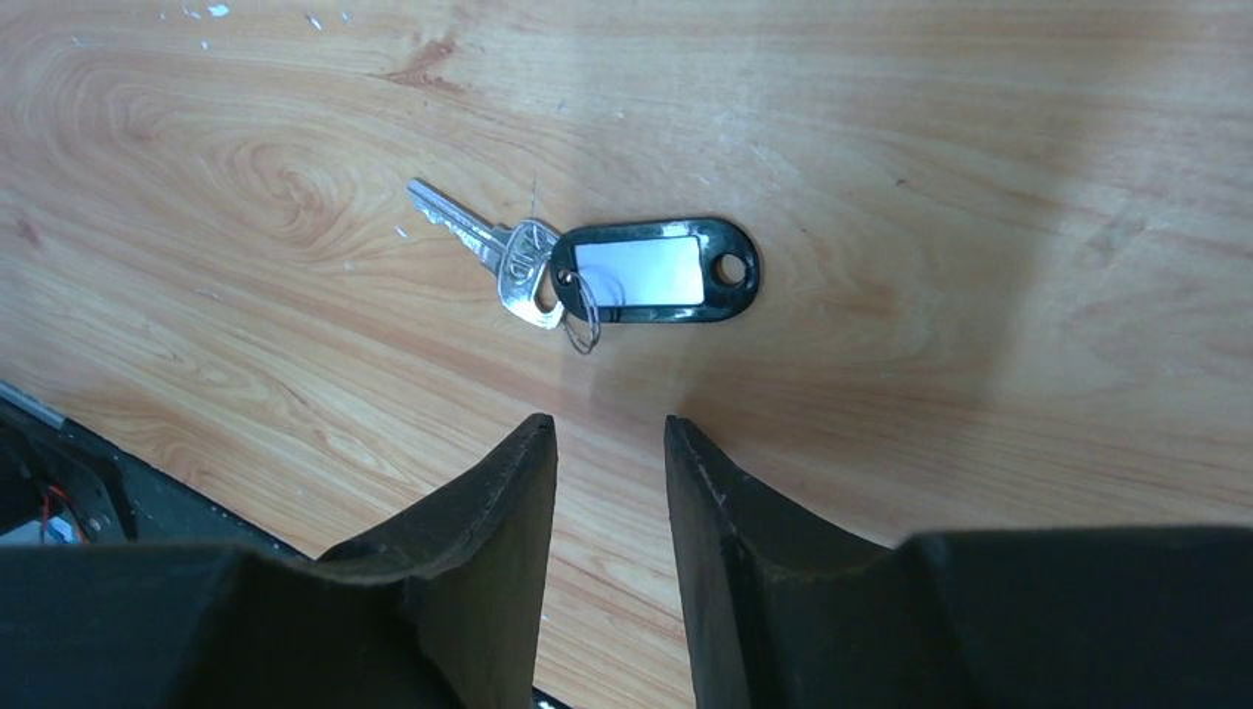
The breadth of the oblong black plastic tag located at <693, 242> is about 21mm.
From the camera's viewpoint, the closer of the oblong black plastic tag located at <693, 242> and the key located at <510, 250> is the oblong black plastic tag.
